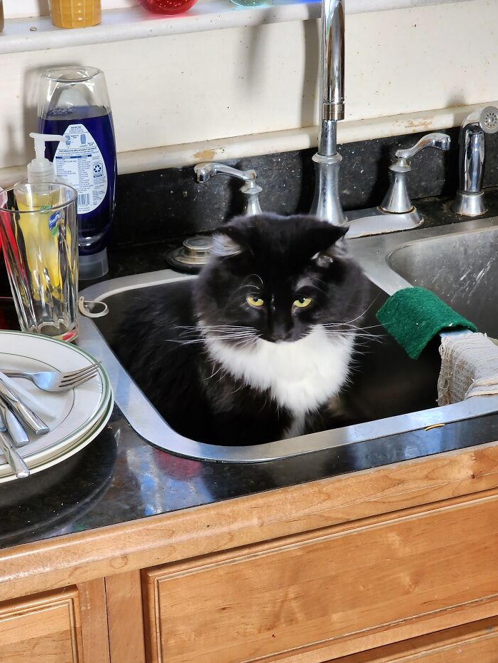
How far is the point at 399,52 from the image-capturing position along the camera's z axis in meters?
1.41

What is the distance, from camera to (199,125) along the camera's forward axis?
4.45 feet

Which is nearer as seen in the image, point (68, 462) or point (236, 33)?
point (68, 462)

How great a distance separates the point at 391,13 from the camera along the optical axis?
1366 millimetres

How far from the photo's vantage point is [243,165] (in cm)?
137

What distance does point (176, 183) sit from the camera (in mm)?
1336

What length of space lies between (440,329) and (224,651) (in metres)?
0.50

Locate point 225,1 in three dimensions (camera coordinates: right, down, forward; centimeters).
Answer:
(-4, -51, 126)

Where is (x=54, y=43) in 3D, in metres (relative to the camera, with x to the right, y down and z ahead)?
(-0.26, -0.39, 1.11)

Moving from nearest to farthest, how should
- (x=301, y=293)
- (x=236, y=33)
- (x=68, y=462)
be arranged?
(x=68, y=462) < (x=301, y=293) < (x=236, y=33)

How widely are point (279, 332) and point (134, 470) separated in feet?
0.91

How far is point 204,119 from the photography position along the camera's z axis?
135 centimetres

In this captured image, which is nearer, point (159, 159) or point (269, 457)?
point (269, 457)

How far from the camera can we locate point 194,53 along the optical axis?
1.29 meters

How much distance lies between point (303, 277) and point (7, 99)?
1.81 feet

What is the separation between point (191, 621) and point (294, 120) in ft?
2.95

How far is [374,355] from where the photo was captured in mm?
1168

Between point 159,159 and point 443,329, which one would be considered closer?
point 443,329

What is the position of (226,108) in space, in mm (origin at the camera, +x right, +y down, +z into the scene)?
(-38, -370, 1358)

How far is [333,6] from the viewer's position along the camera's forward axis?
1172 mm

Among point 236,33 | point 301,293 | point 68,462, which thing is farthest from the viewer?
point 236,33

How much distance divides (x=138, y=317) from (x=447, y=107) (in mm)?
728

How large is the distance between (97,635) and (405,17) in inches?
43.1
